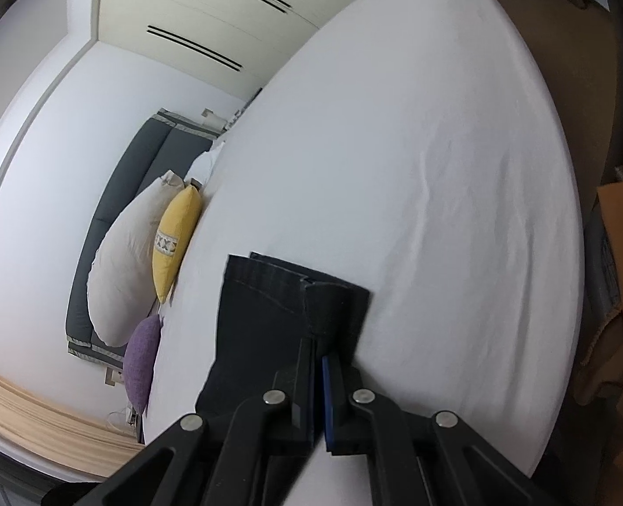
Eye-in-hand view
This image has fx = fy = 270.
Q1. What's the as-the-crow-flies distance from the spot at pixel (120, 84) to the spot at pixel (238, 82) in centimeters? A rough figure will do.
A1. 135 centimeters

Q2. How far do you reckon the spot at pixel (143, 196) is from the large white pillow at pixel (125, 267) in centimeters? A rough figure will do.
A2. 40 centimeters

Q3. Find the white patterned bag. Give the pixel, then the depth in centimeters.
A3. Not in this picture

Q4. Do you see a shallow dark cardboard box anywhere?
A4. No

